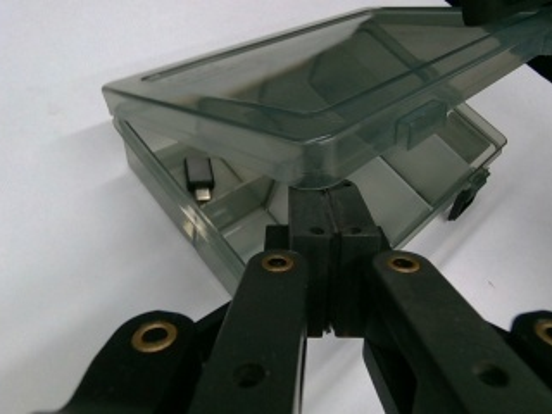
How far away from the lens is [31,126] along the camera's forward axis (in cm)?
20.4

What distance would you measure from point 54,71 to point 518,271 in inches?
12.39

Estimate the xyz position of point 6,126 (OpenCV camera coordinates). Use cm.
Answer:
(-14.1, -4.2, 20.0)

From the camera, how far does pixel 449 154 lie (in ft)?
0.71

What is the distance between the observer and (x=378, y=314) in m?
0.07

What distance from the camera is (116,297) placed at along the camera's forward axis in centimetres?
16.9

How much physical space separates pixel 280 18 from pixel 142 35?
0.12m

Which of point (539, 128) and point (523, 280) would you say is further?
point (539, 128)

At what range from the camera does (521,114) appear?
0.34 meters

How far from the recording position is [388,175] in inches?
7.71

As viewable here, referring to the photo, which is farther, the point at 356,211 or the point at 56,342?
the point at 56,342

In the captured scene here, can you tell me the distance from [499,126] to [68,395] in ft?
1.16

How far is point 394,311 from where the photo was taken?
62mm

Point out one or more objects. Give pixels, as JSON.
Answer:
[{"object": "box lid", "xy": [335, 95]}]

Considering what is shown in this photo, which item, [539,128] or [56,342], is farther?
[539,128]

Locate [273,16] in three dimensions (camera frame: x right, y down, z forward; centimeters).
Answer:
(-0.2, -16.0, 31.3)

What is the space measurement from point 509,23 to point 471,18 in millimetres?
17

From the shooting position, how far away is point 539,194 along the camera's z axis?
28.2cm
